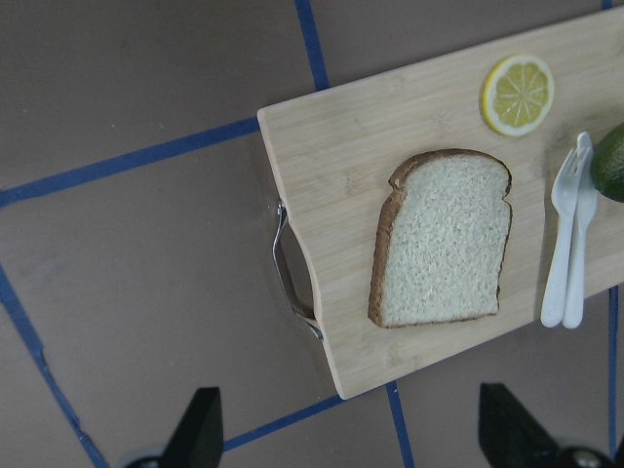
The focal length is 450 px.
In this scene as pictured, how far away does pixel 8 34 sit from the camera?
252 mm

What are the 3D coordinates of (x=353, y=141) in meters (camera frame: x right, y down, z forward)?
(0.027, -0.063, 0.309)

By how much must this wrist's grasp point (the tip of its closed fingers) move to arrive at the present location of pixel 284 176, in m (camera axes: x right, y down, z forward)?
(-0.032, -0.096, 0.142)

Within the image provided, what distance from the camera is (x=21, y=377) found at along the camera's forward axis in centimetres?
30.9

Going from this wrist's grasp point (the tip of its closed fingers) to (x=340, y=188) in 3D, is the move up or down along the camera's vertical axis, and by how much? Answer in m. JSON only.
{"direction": "up", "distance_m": 0.089}

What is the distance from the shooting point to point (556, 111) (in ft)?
1.14

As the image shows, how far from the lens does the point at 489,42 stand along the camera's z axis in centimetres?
31.8

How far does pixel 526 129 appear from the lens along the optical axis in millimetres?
339

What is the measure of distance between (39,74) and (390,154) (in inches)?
8.79

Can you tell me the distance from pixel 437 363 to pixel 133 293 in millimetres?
262

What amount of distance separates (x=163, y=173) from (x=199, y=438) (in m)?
0.21

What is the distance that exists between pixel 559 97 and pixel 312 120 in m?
0.20

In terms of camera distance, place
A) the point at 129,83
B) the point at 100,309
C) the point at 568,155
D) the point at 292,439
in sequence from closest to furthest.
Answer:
the point at 129,83 < the point at 100,309 < the point at 568,155 < the point at 292,439

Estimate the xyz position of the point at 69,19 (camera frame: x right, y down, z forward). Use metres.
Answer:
(-0.140, -0.122, 0.258)

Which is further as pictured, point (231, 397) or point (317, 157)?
point (231, 397)

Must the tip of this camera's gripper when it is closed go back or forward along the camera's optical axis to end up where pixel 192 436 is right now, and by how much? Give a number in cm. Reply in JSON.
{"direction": "back", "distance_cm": 4.4}

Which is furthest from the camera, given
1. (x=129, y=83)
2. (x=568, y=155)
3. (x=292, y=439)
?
(x=292, y=439)

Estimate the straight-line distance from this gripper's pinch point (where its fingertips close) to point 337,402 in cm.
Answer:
24.2

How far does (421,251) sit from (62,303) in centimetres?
25.2

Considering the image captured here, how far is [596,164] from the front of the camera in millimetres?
353

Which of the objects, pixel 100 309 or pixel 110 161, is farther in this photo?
pixel 100 309

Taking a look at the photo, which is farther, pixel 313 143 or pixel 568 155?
pixel 568 155

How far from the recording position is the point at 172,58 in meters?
0.28

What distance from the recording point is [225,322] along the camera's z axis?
1.106 ft

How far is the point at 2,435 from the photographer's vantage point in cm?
31.7

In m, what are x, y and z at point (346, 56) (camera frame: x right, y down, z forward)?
(0.022, -0.120, 0.304)

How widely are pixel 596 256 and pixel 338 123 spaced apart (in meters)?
0.27
